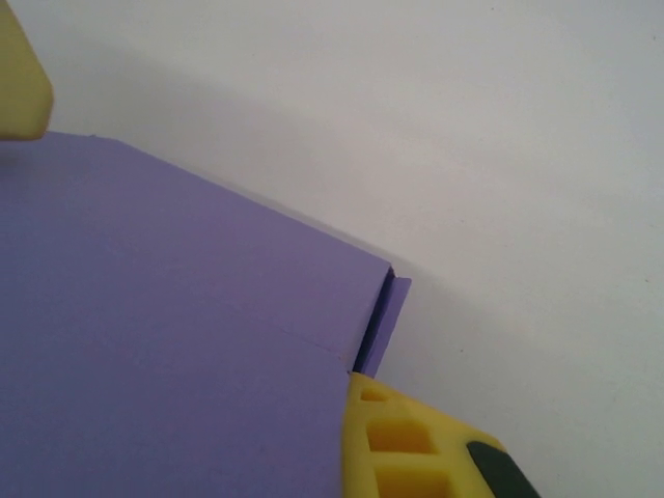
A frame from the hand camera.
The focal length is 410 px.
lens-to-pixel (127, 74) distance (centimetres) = 26.0
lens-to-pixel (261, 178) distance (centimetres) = 22.6
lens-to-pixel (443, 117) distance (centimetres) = 26.4
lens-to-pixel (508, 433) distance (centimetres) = 16.9
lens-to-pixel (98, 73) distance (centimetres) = 25.8
